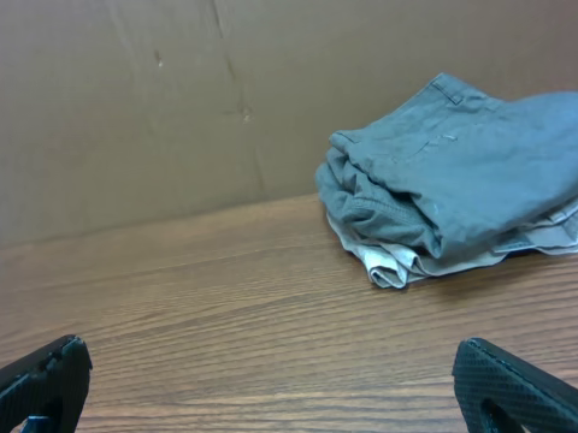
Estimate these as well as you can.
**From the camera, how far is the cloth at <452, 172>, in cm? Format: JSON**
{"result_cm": 38.6}

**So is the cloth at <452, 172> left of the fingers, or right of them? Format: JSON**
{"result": "right"}

